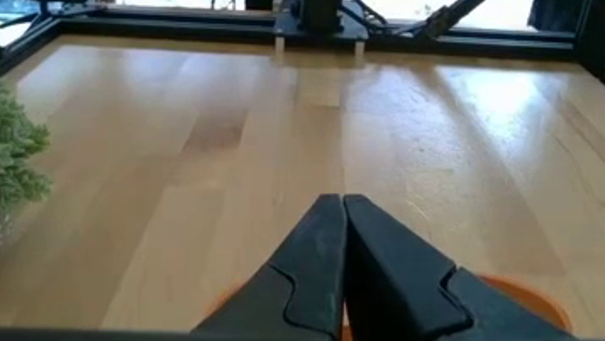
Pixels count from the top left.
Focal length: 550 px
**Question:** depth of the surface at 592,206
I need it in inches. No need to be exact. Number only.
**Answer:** 17

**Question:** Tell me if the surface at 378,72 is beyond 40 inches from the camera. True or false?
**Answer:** False.

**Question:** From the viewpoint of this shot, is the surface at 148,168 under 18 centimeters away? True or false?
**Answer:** False.

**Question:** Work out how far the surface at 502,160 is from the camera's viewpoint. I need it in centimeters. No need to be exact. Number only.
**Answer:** 50

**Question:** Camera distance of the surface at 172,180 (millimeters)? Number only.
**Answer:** 434

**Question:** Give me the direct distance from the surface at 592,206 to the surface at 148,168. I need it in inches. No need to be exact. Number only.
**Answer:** 14

